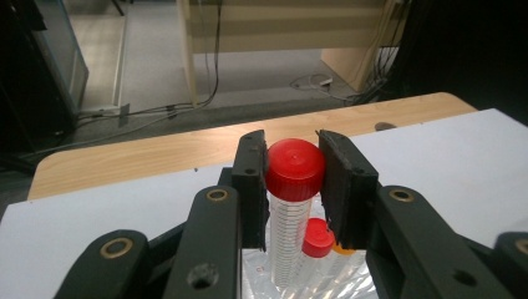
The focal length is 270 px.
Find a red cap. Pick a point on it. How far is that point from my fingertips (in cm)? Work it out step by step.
Where the fingertips would meet: pixel (286, 167), depth ~ 11.4 cm
Red cap: pixel (319, 239), depth ~ 14.8 cm
Ahead = object depth - fingertip depth = 14.8 - 11.4 = 3.4 cm
Right of the fingertips ~ 2.1 cm
Down from the fingertips ~ 4.2 cm
Distance = sqrt(ahead**2 + right**2 + down**2) = sqrt(3.4**2 + 2.1**2 + 4.2**2) = 5.8 cm
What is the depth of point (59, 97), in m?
1.147
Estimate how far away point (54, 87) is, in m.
1.109
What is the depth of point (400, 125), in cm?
50.6
